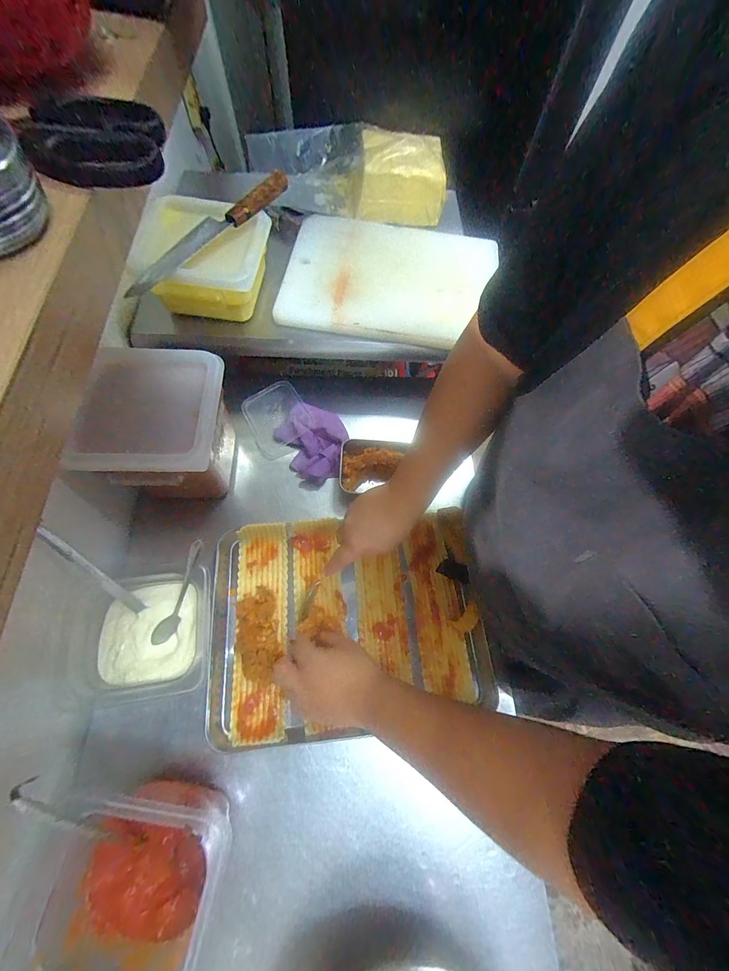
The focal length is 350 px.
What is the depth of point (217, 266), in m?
0.531
